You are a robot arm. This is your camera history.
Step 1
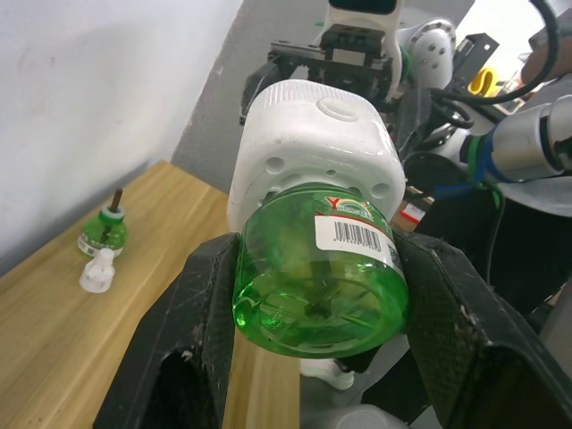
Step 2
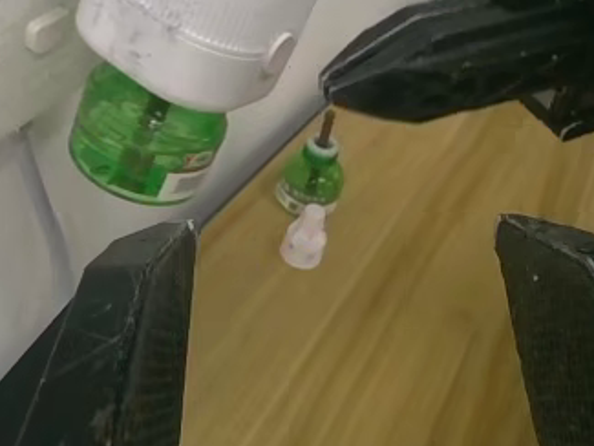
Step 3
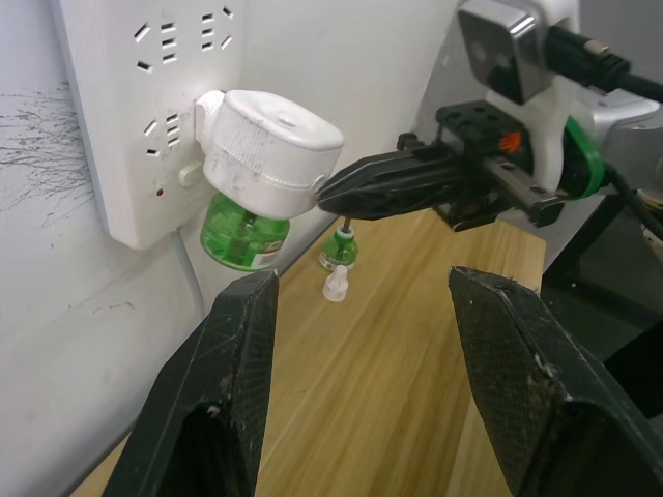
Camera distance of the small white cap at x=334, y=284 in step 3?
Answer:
Approx. 17.2 in
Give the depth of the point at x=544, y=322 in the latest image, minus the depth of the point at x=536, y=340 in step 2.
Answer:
-0.8 in
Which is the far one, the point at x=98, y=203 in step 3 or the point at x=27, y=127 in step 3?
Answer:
The point at x=98, y=203 in step 3
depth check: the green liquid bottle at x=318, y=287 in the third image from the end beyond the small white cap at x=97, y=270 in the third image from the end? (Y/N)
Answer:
N
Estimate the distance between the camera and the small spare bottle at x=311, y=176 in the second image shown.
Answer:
Approx. 18.2 in
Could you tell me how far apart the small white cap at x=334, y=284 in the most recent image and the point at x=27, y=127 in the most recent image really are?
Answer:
Approx. 12.4 in
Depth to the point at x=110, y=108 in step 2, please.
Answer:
Approx. 7.5 in
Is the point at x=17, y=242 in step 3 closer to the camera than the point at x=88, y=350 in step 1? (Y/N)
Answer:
Y
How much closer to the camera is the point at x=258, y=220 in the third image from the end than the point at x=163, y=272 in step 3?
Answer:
7.4 in
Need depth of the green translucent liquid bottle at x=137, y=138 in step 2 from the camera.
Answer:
Approx. 7.6 in
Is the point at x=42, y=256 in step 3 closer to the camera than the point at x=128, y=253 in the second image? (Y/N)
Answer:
N
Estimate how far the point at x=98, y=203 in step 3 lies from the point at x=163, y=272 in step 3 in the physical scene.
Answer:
Approx. 3.5 in
